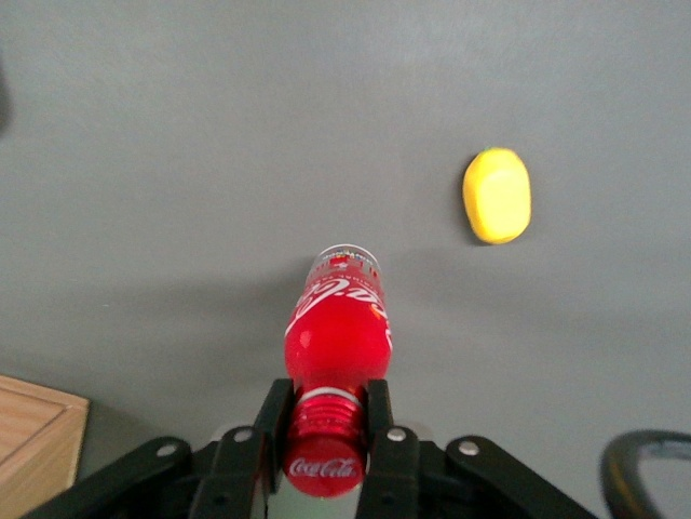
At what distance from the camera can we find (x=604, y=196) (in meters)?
0.383

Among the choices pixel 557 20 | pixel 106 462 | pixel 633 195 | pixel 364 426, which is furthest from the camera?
pixel 106 462

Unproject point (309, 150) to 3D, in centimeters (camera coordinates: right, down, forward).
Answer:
(-3.7, -9.7, 37.0)

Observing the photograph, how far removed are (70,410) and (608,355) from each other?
0.551 meters

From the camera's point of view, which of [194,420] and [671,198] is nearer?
[671,198]

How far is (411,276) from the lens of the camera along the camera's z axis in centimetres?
40.2

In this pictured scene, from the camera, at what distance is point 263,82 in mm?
355

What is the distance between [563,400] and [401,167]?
0.303 metres

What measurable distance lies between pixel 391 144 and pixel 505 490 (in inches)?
12.63

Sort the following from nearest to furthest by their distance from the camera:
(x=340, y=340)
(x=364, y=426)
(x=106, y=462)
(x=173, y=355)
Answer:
(x=364, y=426) → (x=340, y=340) → (x=173, y=355) → (x=106, y=462)

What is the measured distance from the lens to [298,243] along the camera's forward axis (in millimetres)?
393

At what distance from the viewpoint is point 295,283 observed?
40.3cm

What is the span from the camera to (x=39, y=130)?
365 millimetres

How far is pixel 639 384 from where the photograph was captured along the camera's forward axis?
436 mm

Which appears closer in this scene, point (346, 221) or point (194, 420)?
point (346, 221)

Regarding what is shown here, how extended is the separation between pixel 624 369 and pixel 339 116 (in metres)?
0.387

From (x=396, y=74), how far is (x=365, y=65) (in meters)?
0.028

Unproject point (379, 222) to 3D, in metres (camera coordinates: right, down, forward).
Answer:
(0.027, -0.035, 0.388)

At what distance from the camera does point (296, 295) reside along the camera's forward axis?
1.334 feet

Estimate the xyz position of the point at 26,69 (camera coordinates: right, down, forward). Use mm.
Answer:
(-276, -162, 352)

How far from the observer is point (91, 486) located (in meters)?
0.090

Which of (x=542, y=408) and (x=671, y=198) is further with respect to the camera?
(x=542, y=408)

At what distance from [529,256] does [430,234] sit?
0.326 feet
